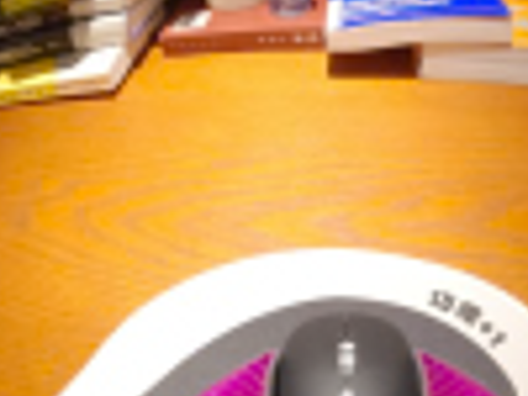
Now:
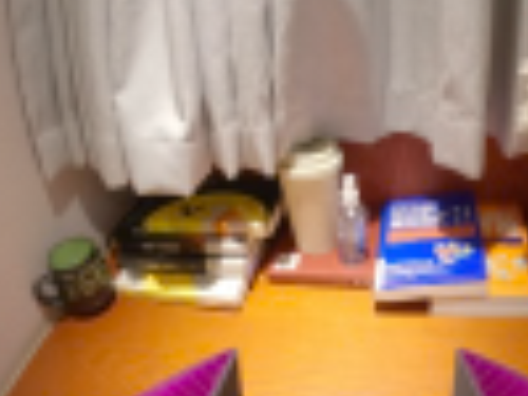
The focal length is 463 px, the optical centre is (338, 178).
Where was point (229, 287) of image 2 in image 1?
[102, 60]
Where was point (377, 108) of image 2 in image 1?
out of view
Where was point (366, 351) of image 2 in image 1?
[321, 129]
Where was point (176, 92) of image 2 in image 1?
out of view
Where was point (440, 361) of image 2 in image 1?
[450, 145]
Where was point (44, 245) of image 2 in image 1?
out of view
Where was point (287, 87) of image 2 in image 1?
out of view
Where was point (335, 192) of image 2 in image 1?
out of view
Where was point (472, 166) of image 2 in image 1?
out of view
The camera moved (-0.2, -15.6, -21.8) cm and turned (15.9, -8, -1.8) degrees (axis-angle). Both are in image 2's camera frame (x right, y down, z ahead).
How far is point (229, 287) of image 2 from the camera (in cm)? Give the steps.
Same point in image 1: (102, 60)
Lens distortion: too large to triangulate
Estimated depth ≈ 62.6 cm
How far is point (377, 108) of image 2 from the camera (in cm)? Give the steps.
Same point in image 1: out of view, so can't triangulate
Estimated depth ≈ 63.4 cm
